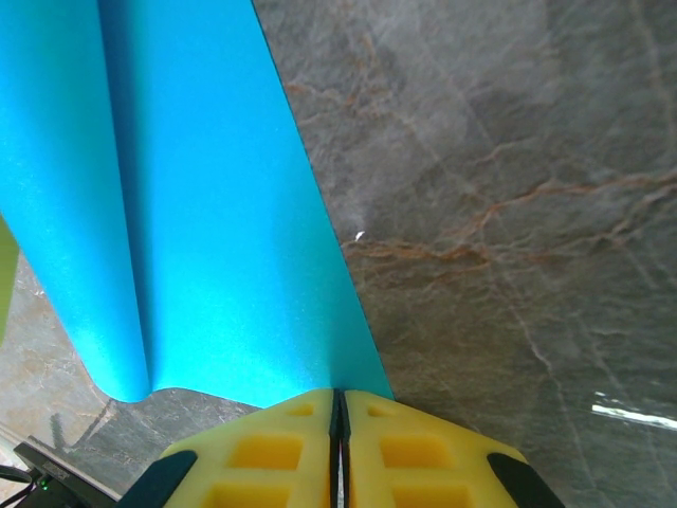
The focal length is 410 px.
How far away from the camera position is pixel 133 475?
0.252 m

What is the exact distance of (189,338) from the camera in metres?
0.111

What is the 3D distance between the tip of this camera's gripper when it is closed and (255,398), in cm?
3.1

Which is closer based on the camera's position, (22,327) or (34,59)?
(34,59)

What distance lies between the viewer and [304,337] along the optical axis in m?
0.086

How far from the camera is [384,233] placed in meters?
0.063

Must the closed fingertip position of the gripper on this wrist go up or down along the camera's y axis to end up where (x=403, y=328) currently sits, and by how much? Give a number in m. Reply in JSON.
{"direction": "up", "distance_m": 0.022}

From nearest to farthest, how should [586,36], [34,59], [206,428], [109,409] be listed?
[586,36] < [34,59] < [206,428] < [109,409]

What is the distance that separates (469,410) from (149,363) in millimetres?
103

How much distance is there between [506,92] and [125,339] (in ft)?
0.370

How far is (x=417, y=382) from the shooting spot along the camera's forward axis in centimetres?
7.7

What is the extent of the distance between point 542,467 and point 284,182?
0.067 meters

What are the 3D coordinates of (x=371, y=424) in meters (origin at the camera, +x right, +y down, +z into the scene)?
(0.005, 0.030, 0.072)

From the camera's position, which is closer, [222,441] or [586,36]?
[586,36]

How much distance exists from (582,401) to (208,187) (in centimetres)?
7.1

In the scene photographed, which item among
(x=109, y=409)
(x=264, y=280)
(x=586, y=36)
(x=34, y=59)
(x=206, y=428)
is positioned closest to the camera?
(x=586, y=36)

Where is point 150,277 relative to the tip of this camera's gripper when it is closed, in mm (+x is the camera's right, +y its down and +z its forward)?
(-48, -28, 9)

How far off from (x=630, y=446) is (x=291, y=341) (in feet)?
0.202

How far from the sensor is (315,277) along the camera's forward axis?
0.246ft

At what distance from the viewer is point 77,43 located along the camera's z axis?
0.065 meters

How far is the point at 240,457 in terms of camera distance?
67 mm

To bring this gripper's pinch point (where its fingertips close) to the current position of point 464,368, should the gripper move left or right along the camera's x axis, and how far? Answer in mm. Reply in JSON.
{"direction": "right", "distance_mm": 20}

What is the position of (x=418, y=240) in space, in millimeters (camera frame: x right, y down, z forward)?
(11, -1, 61)

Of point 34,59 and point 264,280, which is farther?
point 264,280

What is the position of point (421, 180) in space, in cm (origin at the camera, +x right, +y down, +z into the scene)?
(1.1, -0.9, 5.6)

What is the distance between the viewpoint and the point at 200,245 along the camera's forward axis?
0.086 meters

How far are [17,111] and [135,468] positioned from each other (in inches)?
9.39
